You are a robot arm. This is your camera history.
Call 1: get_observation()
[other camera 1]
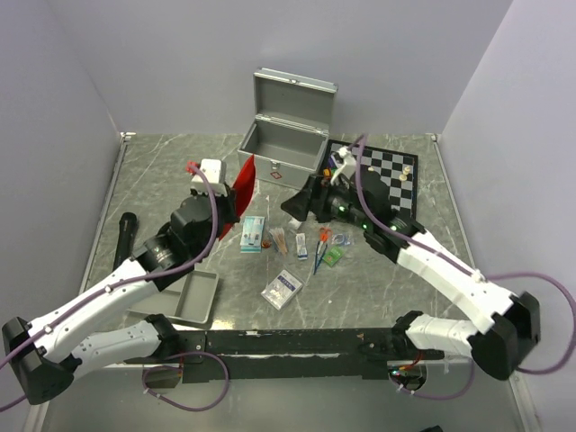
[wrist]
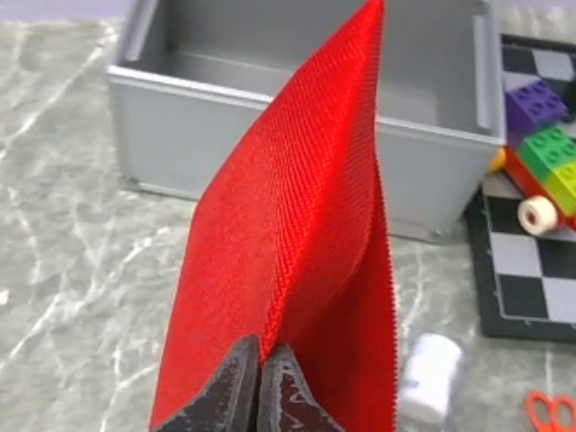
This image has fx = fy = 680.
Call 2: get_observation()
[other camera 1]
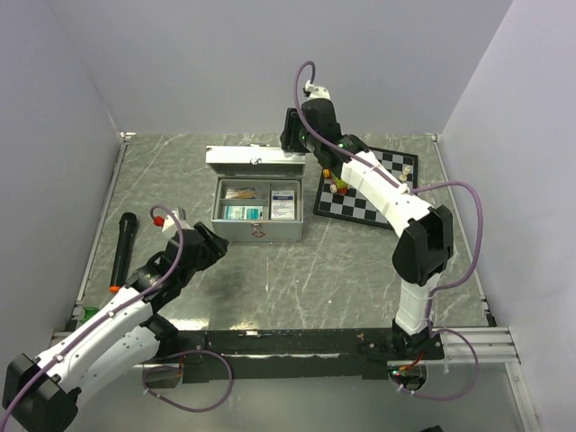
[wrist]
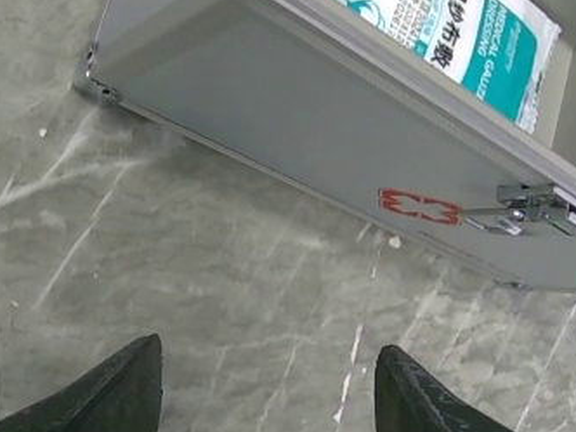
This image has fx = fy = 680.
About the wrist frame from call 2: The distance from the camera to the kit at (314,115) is 7.9 inches.
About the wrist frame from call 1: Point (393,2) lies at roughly 21.2 inches from the camera.
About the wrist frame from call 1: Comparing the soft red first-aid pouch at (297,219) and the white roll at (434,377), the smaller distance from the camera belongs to the soft red first-aid pouch.
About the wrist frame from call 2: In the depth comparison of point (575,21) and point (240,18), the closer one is point (240,18).
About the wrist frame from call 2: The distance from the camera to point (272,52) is 6.7 inches.
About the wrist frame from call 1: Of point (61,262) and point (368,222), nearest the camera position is point (368,222).
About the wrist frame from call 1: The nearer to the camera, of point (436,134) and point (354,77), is point (354,77).
